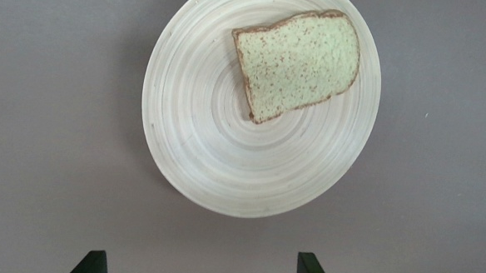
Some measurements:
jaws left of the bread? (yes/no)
yes
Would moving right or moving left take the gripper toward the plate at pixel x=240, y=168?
right
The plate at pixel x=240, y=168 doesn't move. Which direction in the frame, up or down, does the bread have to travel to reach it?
down
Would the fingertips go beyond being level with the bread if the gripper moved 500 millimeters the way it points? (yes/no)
yes
